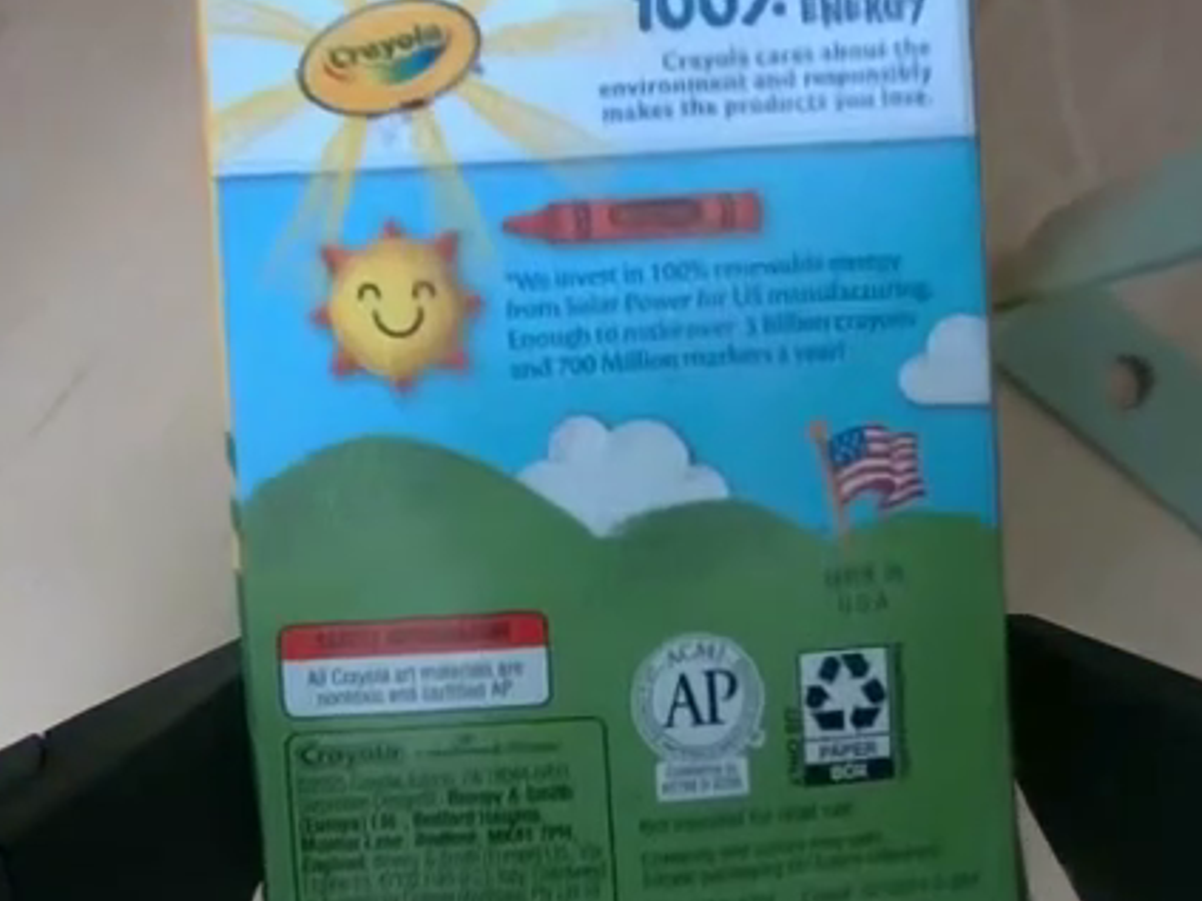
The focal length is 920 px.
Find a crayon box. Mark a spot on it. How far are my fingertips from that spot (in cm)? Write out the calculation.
Where the fingertips would meet: at (662, 659), depth ≈ 11.0 cm
Crayon box: at (601, 200), depth ≈ 8.2 cm
Forward = object depth − fingertip depth = 8.2 − 11.0 = -2.8 cm
Right of the fingertips ≈ -0.8 cm
Down from the fingertips ≈ -4.5 cm
Total distance = √(forward² + right² + down²) = √((-2.8)² + (-0.8)² + (-4.5)²) = 5.4 cm
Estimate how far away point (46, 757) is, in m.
0.069
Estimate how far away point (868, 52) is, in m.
0.082
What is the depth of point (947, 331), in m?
0.083
